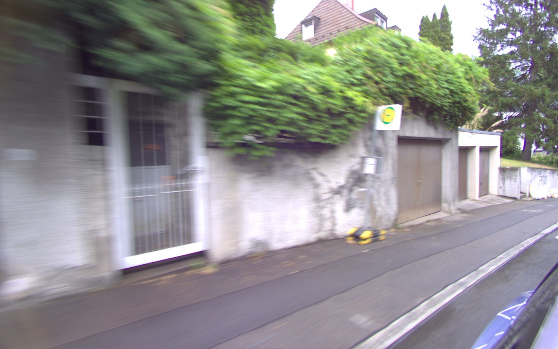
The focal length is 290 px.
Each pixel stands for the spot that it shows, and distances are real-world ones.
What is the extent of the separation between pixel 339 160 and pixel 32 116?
4.70 m

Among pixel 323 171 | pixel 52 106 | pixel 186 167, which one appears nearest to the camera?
pixel 52 106

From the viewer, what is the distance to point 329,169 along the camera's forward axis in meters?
5.58

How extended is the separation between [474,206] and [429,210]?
3462 millimetres

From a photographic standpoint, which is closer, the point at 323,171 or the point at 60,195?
the point at 60,195

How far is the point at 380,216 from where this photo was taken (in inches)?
265

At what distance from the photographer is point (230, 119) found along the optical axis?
13.0ft

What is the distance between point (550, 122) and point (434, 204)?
21420 millimetres

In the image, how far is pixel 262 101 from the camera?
390 cm

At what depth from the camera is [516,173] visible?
13.9 m

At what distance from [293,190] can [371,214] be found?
2.47 meters

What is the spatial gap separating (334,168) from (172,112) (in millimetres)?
3257

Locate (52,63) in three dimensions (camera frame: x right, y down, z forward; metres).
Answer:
(-2.18, -1.01, 2.82)

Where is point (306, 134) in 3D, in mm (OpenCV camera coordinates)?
(499, -570, 4624)

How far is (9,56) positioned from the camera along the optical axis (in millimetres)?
2621

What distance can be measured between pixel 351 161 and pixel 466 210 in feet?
21.7

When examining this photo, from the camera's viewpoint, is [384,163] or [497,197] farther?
[497,197]

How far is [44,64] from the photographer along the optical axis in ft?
9.10

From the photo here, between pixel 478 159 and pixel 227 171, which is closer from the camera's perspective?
pixel 227 171

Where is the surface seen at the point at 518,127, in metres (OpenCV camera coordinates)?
(20.45, -3.54, 24.29)

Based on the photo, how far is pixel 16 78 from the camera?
104 inches

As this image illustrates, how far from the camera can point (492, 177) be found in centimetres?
1444

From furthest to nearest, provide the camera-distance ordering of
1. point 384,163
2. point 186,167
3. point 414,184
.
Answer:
point 414,184, point 384,163, point 186,167
